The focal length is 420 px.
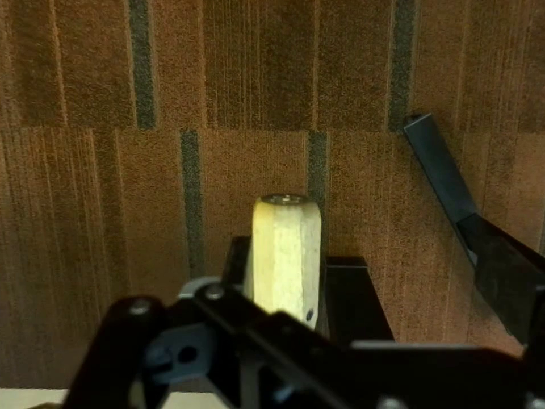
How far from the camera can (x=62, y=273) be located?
1.210m

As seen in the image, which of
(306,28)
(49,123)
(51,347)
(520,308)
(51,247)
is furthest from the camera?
(51,347)

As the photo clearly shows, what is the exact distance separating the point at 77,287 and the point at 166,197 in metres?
0.387

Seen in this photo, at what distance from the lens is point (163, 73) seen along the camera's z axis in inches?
41.44

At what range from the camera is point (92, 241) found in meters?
1.180

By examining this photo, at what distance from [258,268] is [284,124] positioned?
0.881 meters

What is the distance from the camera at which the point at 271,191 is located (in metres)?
1.107

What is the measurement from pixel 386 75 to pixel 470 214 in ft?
1.302

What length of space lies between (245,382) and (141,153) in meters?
1.079

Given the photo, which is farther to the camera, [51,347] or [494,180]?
[51,347]

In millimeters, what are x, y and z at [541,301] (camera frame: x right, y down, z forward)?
(78, 28, 119)

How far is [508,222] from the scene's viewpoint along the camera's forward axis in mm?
1084

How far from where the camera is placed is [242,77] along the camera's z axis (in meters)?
1.041

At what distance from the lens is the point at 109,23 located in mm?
1032

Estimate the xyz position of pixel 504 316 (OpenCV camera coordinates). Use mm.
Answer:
(77, 37, 136)

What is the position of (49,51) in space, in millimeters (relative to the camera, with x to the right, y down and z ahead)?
(-554, -382, 1058)

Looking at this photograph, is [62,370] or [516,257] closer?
[516,257]

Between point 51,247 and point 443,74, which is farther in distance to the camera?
point 51,247

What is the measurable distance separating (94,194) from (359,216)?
28.28 inches

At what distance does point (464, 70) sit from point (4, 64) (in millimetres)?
1145

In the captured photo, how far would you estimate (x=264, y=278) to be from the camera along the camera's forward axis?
0.700ft

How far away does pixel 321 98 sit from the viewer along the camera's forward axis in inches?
40.97

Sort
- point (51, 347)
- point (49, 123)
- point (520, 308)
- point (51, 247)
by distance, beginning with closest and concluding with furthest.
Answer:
1. point (520, 308)
2. point (49, 123)
3. point (51, 247)
4. point (51, 347)
